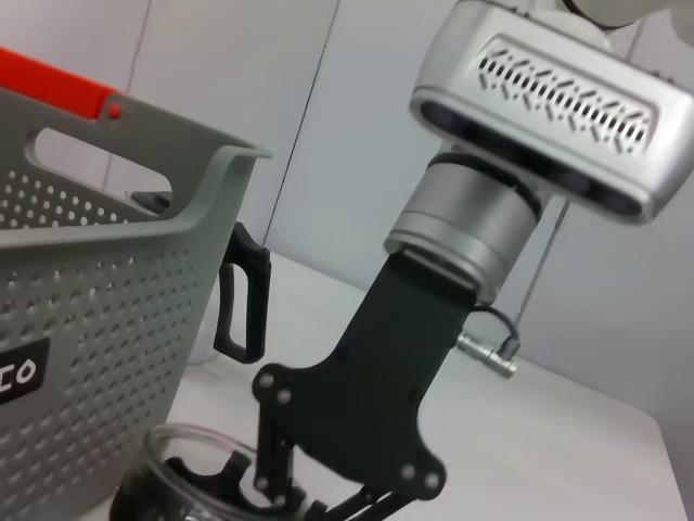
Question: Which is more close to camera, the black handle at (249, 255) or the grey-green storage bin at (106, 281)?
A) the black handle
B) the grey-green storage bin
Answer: B)

